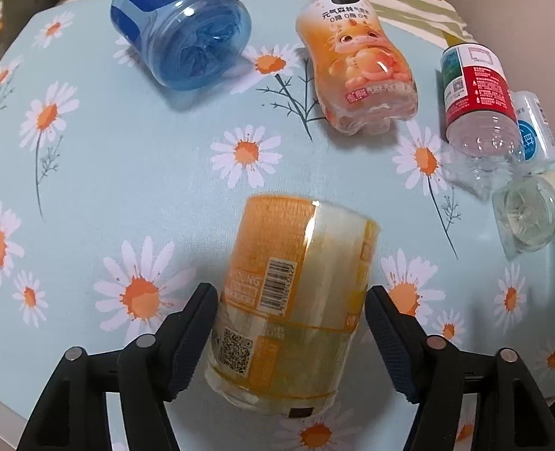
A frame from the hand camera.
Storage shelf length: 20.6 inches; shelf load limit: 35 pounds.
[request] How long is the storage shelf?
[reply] The storage shelf is 20.6 inches long.
[request] Depth estimate for the daisy-print cloth located at (x=119, y=179), please. [centimeters] Answer in a sentence.
[reply] I'd say 13.8 cm.
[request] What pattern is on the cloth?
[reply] It has a print of white daisies with orange centres.
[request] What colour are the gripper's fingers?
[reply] Black
[request] Now determine: the yellow-orange labelled cup located at (x=289, y=301) or the spot at pixel (x=472, y=96), which is farther from the camera? Answer in a sentence.
[reply] I'd go with the spot at pixel (x=472, y=96).
[request] Tell me the distance from the camera to the spot at pixel (x=273, y=238). [centimeters] Answer in a sentence.
[reply] I'd estimate 8.4 cm.
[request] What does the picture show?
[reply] A black two-fingered gripper is positioned around an amber-coloured container on a flowery cloth, with several other containers nearby.
